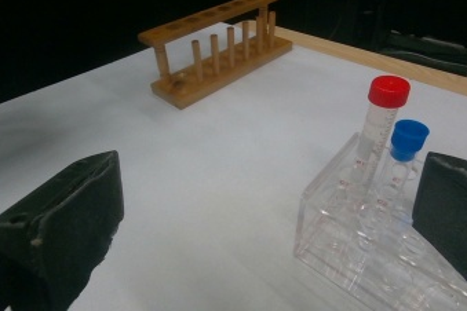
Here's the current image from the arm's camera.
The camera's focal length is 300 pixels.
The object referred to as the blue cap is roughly 22 millimetres long.
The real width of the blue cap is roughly 15 millimetres.
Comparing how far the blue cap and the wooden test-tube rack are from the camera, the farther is the wooden test-tube rack.
